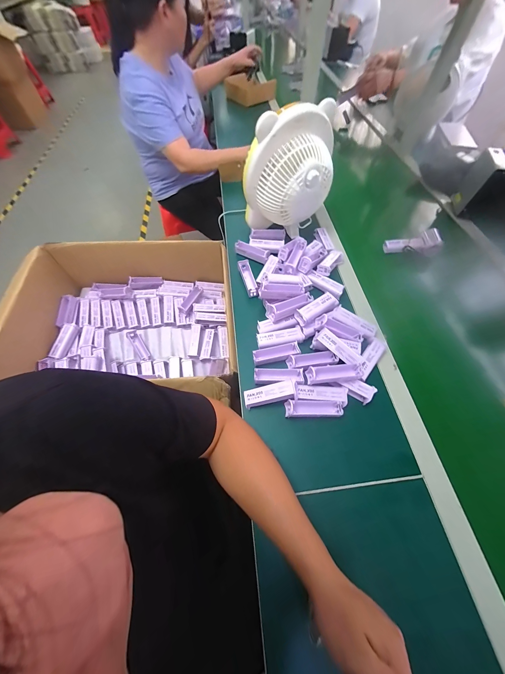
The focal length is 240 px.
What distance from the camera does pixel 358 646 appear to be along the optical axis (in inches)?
8.51

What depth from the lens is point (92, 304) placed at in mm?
745

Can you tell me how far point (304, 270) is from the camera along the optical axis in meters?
0.612

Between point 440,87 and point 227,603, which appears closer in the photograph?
point 227,603

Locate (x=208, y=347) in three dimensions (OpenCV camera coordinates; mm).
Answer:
(-129, 32, 690)

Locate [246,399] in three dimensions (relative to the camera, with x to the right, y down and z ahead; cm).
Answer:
(-1.1, 11.9, 45.5)

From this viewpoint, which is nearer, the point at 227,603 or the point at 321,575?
the point at 321,575

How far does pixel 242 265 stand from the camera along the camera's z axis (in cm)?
63.5

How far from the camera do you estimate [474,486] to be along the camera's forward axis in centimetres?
104.1

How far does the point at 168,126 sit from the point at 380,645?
1331 millimetres

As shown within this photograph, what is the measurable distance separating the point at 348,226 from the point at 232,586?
63.84 inches

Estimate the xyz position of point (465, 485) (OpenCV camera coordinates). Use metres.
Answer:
(0.990, 0.691, 1.104)

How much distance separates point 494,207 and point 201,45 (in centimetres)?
204.7

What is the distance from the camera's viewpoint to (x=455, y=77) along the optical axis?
2.677 feet

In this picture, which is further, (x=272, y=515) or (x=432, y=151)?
(x=432, y=151)

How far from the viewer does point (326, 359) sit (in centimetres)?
49.7

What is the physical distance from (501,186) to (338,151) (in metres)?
0.913

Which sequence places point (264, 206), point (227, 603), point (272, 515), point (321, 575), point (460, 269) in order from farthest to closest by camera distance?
point (460, 269) > point (264, 206) > point (227, 603) > point (272, 515) > point (321, 575)

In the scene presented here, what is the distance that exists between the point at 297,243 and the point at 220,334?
0.336 m

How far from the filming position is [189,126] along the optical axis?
985mm

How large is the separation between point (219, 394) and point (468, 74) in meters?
1.718

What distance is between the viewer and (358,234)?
1358 millimetres

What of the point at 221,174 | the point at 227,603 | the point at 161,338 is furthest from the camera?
the point at 221,174
